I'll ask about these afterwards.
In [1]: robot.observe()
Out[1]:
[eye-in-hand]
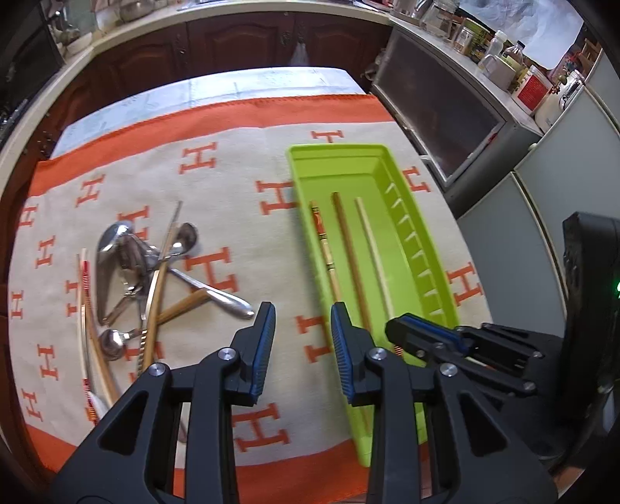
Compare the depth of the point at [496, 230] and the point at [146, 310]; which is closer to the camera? The point at [146, 310], I think.
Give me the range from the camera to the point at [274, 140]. Approximately 28.6cm.
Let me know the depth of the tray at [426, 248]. 20.7cm from the camera.
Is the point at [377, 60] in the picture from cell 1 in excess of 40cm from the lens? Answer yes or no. yes
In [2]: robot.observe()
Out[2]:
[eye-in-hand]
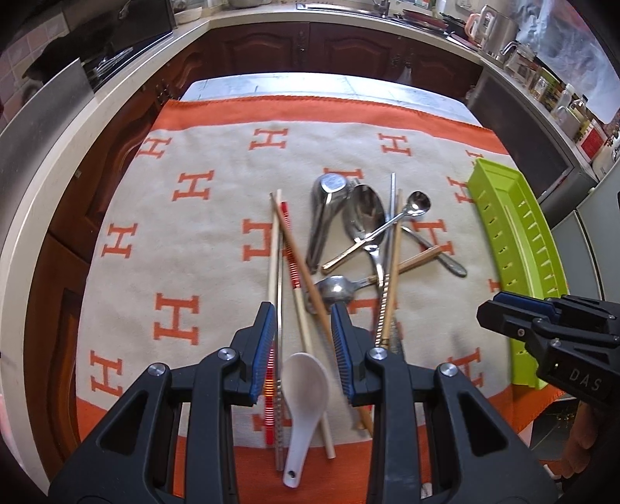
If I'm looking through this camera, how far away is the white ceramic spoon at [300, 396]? Roughly 14.9cm from the viewpoint.
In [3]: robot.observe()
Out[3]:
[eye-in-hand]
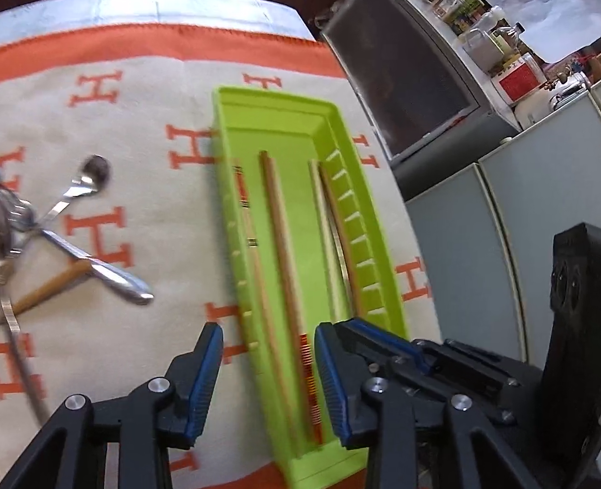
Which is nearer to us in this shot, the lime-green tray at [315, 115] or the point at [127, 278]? The point at [127, 278] is nearer.
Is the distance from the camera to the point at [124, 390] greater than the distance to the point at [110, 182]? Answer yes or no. no
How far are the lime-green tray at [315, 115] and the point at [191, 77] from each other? approx 12.8cm
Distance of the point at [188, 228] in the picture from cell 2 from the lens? 22.0cm.
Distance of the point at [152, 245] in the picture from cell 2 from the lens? Approximately 20.9cm.
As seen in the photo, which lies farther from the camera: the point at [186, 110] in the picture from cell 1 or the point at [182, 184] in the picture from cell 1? The more distant is the point at [186, 110] in the picture from cell 1.
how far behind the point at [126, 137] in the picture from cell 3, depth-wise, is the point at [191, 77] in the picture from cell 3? About 4.7cm.
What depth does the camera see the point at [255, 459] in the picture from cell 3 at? About 16.5cm from the camera.
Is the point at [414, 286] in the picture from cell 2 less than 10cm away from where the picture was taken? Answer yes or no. no
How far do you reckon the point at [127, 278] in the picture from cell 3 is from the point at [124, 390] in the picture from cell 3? I get 7.4cm.
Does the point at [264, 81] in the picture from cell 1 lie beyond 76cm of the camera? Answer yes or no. no
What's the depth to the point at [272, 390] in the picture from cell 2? I'd say 15.7cm.
